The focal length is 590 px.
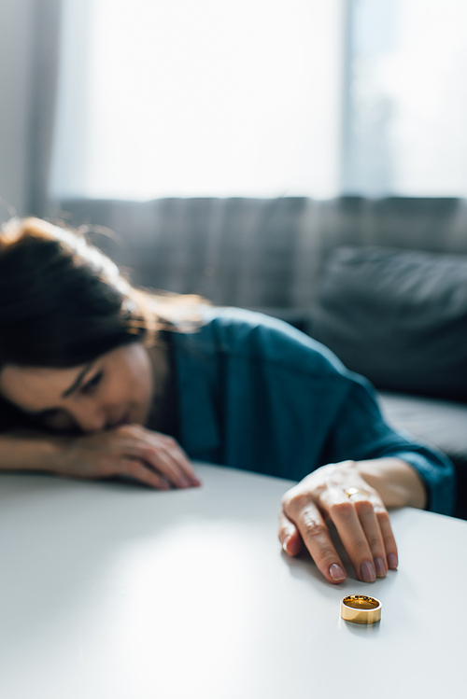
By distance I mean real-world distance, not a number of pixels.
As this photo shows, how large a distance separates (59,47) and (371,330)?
208 cm

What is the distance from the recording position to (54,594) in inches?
18.3

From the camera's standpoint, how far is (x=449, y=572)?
0.50 meters

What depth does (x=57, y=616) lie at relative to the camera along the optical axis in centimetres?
43

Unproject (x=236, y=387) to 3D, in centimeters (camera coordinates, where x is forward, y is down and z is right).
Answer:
(102, 7, 1)

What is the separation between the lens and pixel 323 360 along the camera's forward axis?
93 cm

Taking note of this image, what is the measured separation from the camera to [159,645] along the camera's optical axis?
388 millimetres

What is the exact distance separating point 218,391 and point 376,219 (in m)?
1.32

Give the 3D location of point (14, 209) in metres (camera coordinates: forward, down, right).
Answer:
(2.78, -0.66, -1.04)

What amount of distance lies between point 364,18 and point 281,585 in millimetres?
2085

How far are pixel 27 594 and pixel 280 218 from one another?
1970mm

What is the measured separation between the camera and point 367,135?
2.05 metres

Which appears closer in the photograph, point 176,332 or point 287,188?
point 176,332

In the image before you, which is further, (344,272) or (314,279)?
(314,279)

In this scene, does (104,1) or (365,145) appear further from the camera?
(104,1)

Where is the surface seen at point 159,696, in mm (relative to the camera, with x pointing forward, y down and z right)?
(337, 200, -43)

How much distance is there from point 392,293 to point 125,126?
1.49m

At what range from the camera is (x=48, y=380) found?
841 millimetres

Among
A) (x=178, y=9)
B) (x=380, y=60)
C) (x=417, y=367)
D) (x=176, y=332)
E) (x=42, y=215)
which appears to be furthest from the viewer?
(x=42, y=215)

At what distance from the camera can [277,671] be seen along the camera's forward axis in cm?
36

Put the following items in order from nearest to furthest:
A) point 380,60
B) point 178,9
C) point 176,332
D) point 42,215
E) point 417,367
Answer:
point 176,332
point 417,367
point 380,60
point 178,9
point 42,215

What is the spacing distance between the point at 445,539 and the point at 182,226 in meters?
2.12

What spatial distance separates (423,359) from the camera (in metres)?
1.65
